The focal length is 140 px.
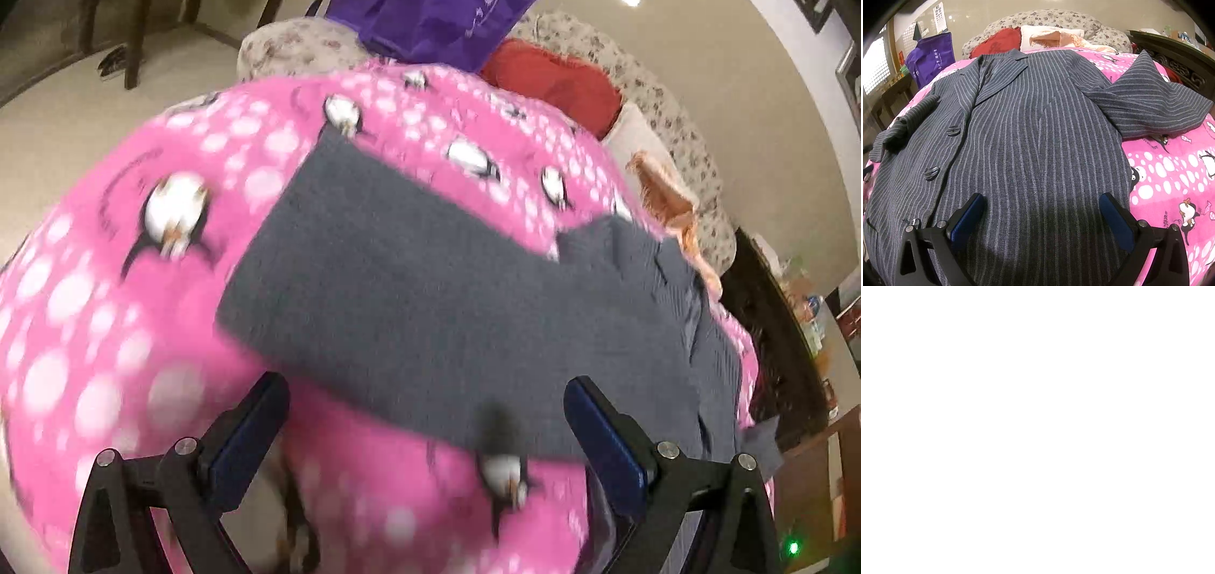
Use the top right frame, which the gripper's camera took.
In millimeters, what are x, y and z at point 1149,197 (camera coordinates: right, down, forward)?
(113, 43, 100)

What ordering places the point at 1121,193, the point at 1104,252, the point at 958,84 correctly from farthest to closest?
the point at 958,84 → the point at 1121,193 → the point at 1104,252

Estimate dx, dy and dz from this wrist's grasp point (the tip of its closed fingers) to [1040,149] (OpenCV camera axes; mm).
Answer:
(-1, -43, 5)

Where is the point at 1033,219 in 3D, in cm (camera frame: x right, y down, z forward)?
(-0.6, 4.9, 9.7)

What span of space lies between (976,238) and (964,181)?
0.054 meters

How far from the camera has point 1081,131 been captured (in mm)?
140

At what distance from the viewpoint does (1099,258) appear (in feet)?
0.237

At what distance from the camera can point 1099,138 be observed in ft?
0.433

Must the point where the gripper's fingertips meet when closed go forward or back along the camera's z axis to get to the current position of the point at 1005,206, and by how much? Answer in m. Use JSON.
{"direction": "back", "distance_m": 0.027}

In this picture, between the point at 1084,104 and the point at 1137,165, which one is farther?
the point at 1084,104

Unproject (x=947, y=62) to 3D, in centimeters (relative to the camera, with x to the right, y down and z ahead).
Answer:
(-53.4, -53.6, 50.0)

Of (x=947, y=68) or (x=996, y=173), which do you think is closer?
(x=996, y=173)

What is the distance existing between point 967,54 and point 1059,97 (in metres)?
1.152

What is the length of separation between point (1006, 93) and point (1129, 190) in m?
0.224

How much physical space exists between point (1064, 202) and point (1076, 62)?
0.822 ft

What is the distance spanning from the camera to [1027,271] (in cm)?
7.2

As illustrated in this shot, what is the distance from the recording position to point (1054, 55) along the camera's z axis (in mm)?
229

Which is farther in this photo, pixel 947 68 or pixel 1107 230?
pixel 947 68

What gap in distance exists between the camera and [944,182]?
11.0 centimetres

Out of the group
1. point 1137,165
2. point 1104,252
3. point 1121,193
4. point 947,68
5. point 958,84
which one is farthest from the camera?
point 947,68

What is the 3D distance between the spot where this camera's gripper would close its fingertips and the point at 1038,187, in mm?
20

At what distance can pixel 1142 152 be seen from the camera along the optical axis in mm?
137

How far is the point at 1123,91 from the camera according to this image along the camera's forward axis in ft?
0.462

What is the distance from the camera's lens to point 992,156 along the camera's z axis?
13.0cm

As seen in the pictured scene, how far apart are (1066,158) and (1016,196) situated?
0.185ft

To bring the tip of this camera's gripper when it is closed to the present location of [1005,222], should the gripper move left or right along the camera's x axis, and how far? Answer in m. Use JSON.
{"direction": "left", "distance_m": 0.029}

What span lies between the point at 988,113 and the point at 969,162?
8.6cm
